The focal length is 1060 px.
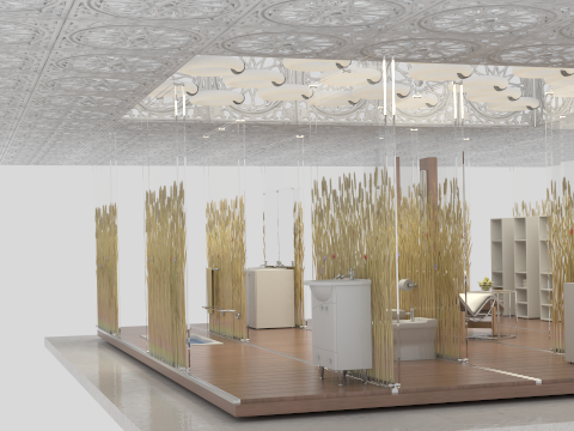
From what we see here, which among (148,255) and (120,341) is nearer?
(148,255)

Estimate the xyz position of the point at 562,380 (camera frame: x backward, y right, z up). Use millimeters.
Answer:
(-8527, 2231, -1332)

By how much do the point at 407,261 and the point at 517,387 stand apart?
8.87ft

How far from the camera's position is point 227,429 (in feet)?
24.4

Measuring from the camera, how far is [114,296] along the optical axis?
13.7m

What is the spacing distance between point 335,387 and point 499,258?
334 inches

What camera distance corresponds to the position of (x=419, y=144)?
10.5 metres

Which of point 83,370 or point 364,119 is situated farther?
point 83,370

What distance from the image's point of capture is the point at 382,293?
8210mm

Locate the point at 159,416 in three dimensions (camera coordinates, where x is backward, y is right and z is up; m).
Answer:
(-8.08, -0.98, -1.54)

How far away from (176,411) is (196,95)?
6.10 m

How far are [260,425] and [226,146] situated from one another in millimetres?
5855

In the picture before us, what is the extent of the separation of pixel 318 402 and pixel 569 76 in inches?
246

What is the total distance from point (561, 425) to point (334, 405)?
1.65 metres

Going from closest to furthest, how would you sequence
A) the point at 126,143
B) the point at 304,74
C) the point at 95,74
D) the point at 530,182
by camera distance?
the point at 95,74 < the point at 304,74 < the point at 530,182 < the point at 126,143

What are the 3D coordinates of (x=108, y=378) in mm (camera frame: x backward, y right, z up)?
(-10501, -1777, -1624)

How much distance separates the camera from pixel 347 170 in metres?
8.92

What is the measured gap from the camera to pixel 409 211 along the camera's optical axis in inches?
424

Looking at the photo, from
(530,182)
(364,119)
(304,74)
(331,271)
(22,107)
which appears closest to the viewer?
(364,119)

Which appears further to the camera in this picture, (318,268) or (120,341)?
(120,341)

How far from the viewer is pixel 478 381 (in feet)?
27.8

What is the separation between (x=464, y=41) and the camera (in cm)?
890

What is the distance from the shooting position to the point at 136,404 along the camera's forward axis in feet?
28.7
